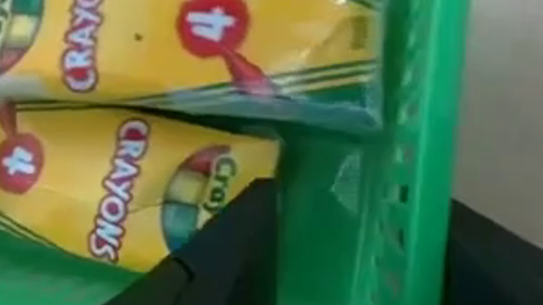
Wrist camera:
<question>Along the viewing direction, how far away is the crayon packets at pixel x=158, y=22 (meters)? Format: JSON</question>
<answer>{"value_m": 0.128}</answer>
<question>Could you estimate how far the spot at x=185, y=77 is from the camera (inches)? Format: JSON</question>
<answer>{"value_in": 5.0}</answer>
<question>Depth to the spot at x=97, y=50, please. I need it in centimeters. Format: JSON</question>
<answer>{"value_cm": 13.0}</answer>
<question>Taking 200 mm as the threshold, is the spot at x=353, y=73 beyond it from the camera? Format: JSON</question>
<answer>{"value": false}</answer>
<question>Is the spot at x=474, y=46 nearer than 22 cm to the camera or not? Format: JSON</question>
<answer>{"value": true}</answer>
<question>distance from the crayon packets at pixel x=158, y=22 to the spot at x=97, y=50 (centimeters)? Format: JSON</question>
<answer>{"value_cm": 1.5}</answer>
